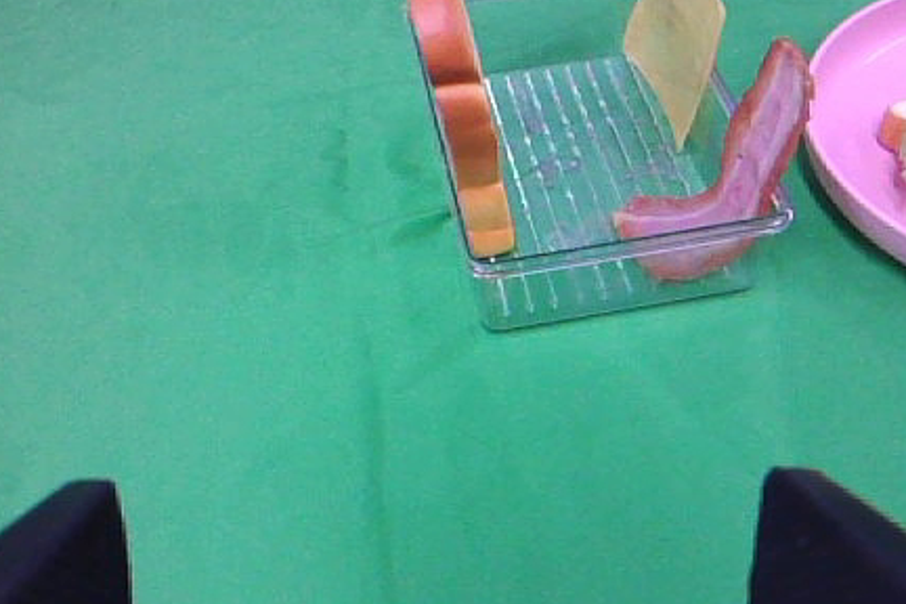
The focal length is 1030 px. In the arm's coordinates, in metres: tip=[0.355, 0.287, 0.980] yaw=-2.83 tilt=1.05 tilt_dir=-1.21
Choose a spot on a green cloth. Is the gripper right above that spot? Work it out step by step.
Green cloth: at (116, 225)
Spot straight below the gripper: below the picture
Gap right in the picture ≈ -0.171 m
Gap up in the picture ≈ 0.286 m
Picture right, in the arm's axes = (cos(yaw), sin(yaw)) = (cos(-2.83), sin(-2.83)) = (-0.952, -0.307)
Picture up, in the arm's axes = (-sin(yaw), cos(yaw)) = (0.307, -0.952)
Move = gap right · picture right + gap up · picture up = -0.171 · (-0.952, -0.307) + 0.286 · (0.307, -0.952) = (0.251, -0.220) m
New position = tip + move = (0.355, 0.287) + (0.251, -0.220) = (0.606, 0.067) m
Distance to move = √(0.251² + (-0.220)²) = 0.334 m
Lined up (within 0.02 m)? 0.334 ≥ 0.02, so no
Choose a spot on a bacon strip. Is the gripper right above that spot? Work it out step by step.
Bacon strip: at (768, 120)
Spot straight below the gripper: below the picture
Gap right in the picture ≈ 0.127 m
Gap up in the picture ≈ 0.266 m
Picture right, in the arm's axes = (cos(yaw), sin(yaw)) = (cos(-2.83), sin(-2.83)) = (-0.952, -0.307)
Picture up, in the arm's axes = (-sin(yaw), cos(yaw)) = (0.307, -0.952)
Move = gap right · picture right + gap up · picture up = 0.127 · (-0.952, -0.307) + 0.266 · (0.307, -0.952) = (-0.039, -0.292) m
New position = tip + move = (0.355, 0.287) + (-0.039, -0.292) = (0.316, -0.005) m
Distance to move = √((-0.039)² + (-0.292)²) = 0.295 m
Lined up (within 0.02 m)? 0.295 ≥ 0.02, so no
